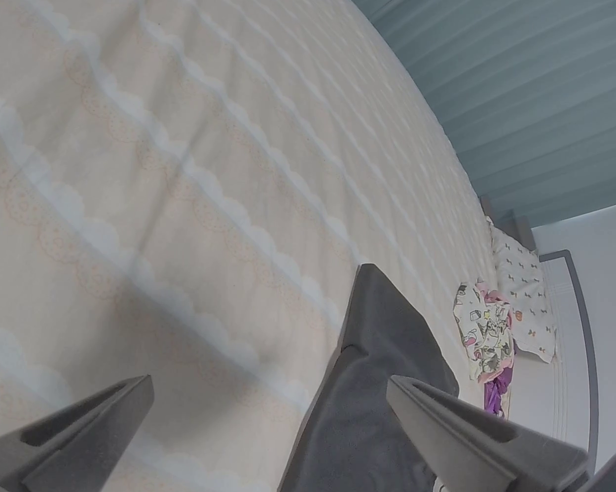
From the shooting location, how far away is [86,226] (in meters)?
0.103

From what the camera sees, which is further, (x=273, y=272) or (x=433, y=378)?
(x=433, y=378)

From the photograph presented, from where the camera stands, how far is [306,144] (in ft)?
0.845

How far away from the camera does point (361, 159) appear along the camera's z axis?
34.1 cm

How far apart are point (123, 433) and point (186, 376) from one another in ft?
0.223

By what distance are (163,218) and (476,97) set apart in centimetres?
168.2

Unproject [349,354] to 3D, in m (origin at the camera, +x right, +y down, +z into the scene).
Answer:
(0.037, 0.091, 0.207)

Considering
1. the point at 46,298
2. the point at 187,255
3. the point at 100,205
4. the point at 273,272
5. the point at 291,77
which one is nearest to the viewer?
the point at 46,298

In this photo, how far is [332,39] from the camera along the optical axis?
0.434m

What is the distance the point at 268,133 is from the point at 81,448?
0.240 m

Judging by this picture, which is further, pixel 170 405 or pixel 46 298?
pixel 170 405

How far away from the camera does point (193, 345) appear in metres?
0.130

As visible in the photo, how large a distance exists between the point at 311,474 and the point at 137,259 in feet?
0.638

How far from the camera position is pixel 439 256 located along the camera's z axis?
1.584ft

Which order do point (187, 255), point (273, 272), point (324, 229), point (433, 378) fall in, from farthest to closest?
point (433, 378) > point (324, 229) > point (273, 272) > point (187, 255)

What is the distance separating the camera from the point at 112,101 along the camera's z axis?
124mm

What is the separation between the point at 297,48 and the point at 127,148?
1.011 ft

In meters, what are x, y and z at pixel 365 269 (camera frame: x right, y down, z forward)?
(0.058, 0.023, 0.258)

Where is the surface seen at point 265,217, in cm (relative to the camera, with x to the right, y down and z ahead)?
(-3.2, -2.2, 19.4)

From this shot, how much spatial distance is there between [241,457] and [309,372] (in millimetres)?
81

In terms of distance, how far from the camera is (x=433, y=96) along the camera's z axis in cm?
128.3

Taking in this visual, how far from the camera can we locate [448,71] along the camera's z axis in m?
1.157

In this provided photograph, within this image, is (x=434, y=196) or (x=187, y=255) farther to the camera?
(x=434, y=196)
